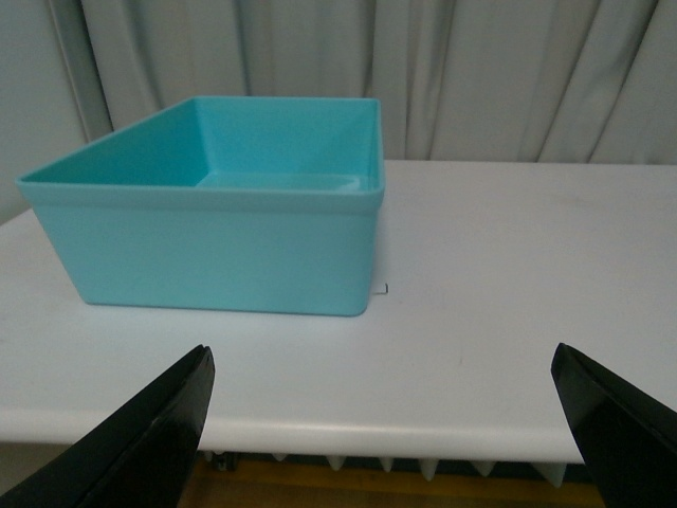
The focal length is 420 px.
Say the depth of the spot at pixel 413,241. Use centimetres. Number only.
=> 44.9
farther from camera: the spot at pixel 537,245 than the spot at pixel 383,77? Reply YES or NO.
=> NO
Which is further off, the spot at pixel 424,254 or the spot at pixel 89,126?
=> spot at pixel 89,126
